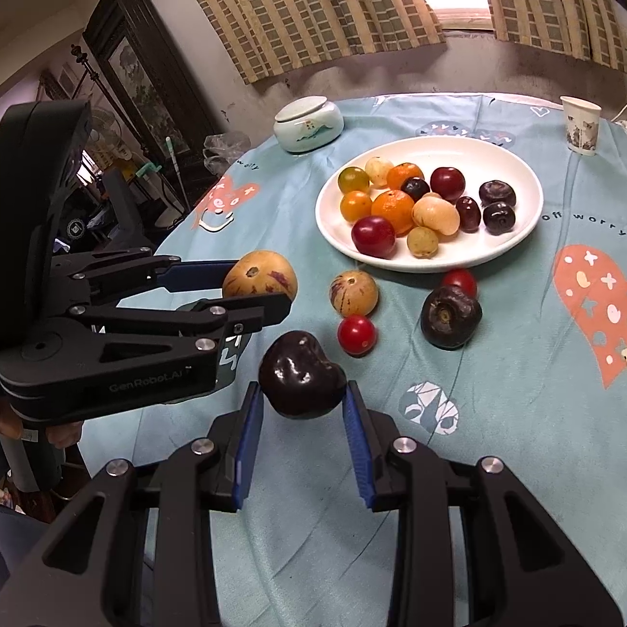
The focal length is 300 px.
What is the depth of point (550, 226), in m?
0.22
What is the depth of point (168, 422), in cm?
26.5
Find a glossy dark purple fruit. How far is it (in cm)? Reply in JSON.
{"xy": [302, 380], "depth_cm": 10.9}
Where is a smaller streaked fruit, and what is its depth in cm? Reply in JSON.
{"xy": [354, 293], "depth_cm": 23.4}
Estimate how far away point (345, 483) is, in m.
0.18
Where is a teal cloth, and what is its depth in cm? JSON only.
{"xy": [550, 386], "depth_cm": 15.4}
